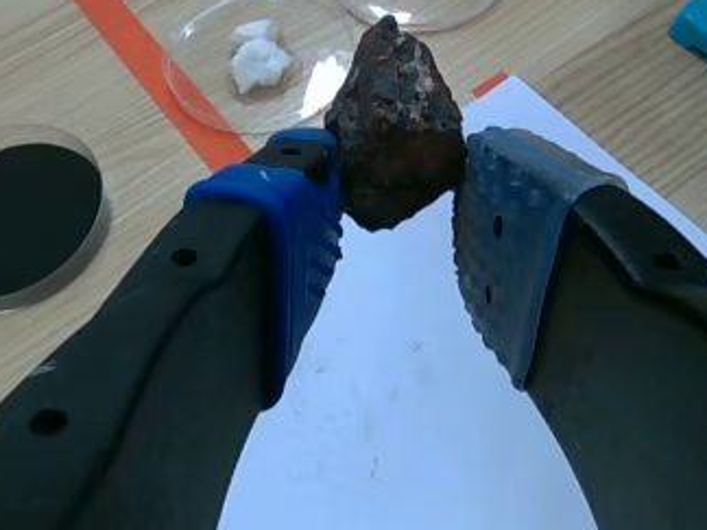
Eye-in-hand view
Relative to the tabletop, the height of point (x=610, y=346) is 20.4cm.
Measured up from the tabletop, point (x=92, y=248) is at 0.0cm.
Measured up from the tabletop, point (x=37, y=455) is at 23.3cm.
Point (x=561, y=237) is 20.3cm above the tabletop.
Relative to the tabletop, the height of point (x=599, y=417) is 19.6cm.
